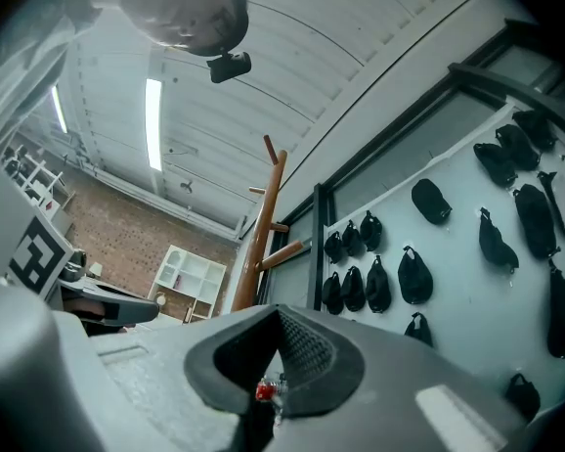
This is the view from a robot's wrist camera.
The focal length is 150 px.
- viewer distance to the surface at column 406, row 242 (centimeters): 64
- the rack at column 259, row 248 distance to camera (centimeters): 28
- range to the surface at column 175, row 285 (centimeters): 190
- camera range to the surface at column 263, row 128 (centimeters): 146
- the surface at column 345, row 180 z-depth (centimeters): 143
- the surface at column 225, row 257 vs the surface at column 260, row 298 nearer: surface at column 260, row 298
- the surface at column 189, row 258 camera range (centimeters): 216
